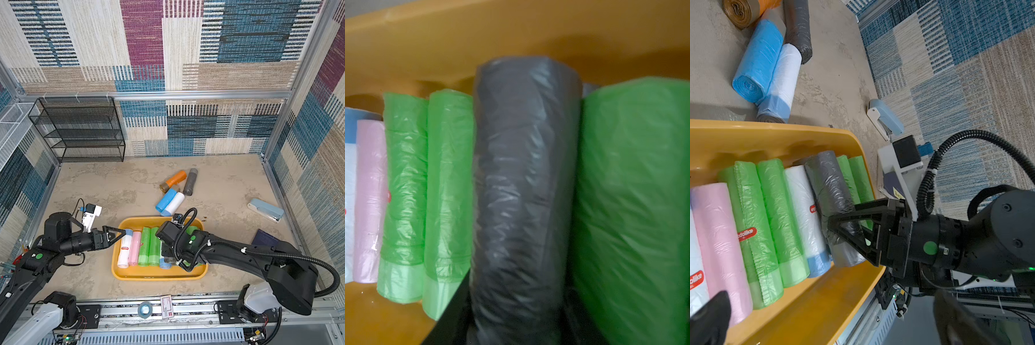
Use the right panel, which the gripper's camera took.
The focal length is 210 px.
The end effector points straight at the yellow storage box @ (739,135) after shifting 9.8 centimetres left and 2.9 centimetres up.
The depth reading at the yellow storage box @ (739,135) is 21.6 centimetres.
